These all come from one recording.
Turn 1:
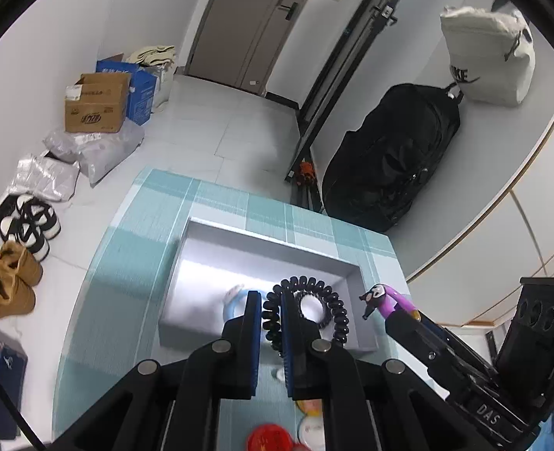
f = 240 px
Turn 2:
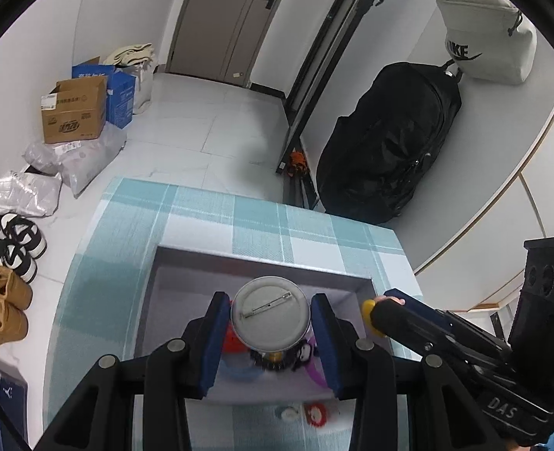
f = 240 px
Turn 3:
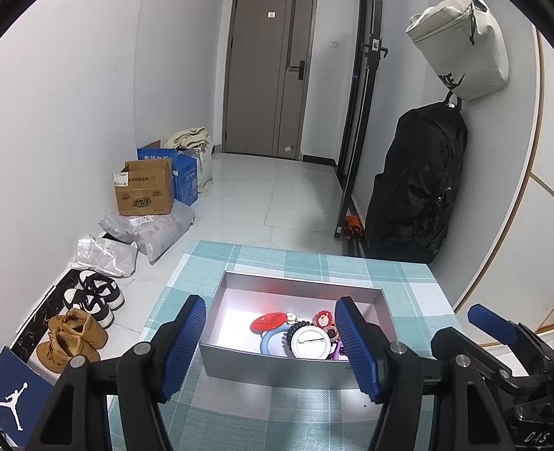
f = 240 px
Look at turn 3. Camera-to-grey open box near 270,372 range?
17.8 centimeters
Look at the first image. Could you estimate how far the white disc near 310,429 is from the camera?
15.6 centimeters
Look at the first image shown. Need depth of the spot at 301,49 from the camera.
181.0 centimeters
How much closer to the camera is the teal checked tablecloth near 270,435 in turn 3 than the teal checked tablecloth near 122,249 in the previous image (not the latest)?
4.1 centimeters
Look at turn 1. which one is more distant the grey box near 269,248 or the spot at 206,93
the spot at 206,93
